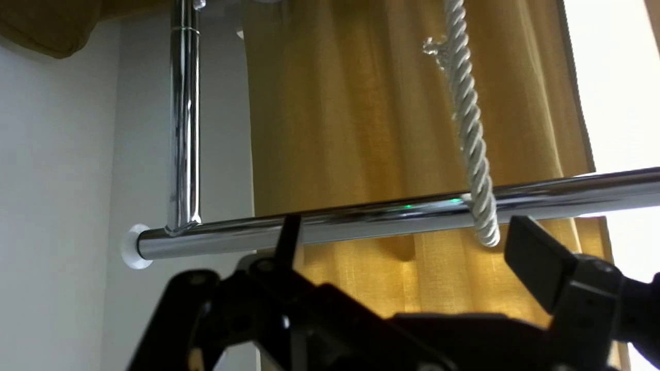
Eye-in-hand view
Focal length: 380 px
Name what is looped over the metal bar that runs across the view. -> A white twisted rope
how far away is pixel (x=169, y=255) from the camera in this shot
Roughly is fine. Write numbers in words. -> Three hundred four millimetres
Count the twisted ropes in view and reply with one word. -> One
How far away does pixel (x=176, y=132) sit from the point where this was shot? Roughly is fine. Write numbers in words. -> Three hundred eighteen millimetres
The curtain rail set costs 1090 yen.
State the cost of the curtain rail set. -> The curtain rail set costs 1090 yen.
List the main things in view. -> Curtain, metal rods, rope, gripper, wall
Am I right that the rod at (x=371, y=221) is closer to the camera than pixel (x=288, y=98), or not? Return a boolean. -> True
